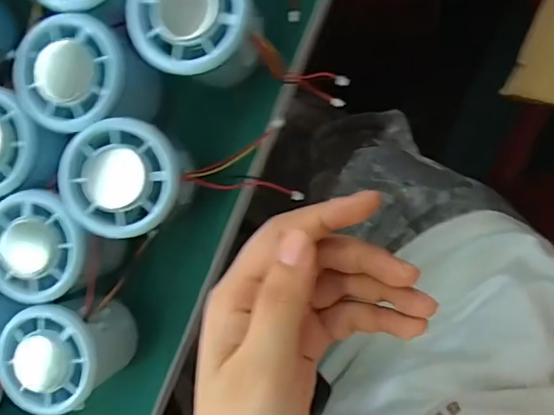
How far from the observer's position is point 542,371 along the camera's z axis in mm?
308

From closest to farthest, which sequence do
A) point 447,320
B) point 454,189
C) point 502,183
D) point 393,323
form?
point 393,323
point 447,320
point 454,189
point 502,183

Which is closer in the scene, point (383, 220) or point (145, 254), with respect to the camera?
point (145, 254)

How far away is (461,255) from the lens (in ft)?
1.24

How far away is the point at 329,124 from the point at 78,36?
0.855ft

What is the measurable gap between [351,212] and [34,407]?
0.19 m

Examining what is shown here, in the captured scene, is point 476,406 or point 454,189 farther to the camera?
point 454,189

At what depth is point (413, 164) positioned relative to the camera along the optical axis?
0.47 meters

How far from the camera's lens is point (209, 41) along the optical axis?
232 millimetres

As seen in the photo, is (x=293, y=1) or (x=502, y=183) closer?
(x=293, y=1)

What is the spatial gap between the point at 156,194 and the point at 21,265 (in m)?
0.08

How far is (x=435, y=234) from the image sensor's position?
388 mm

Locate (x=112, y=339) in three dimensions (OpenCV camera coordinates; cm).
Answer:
(-9.2, 7.4, 27.7)

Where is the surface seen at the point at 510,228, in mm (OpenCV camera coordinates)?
(174, 16, 378)

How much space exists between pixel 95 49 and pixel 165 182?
7.5 cm

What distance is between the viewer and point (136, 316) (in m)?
0.30

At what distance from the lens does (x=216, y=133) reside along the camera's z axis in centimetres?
29.0

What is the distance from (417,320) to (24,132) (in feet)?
0.69

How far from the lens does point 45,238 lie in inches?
9.86

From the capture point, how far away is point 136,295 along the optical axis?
0.990 feet

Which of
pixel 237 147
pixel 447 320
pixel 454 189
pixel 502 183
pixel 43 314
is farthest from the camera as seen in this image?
pixel 502 183

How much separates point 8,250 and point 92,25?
0.12 m

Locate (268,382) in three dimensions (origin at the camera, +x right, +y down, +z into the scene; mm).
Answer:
(-3, 67, 191)
